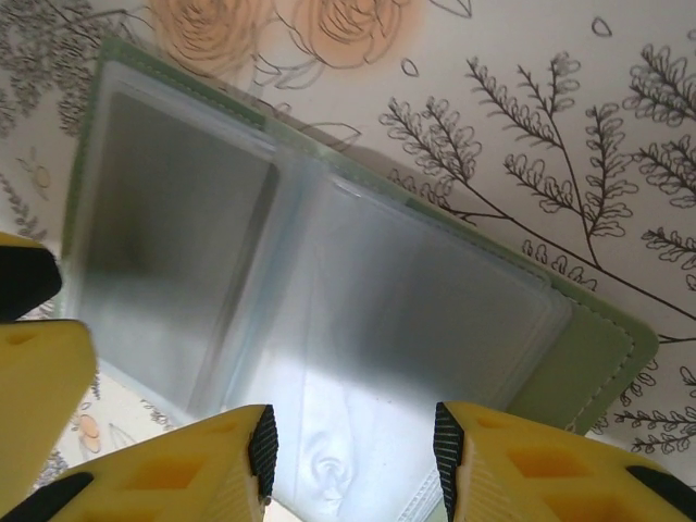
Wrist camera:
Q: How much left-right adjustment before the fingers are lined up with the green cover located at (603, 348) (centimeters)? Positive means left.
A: -5.4
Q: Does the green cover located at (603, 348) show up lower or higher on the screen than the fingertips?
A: higher
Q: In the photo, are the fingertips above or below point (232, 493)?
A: above
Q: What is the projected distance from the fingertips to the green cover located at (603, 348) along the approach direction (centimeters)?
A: 0.6
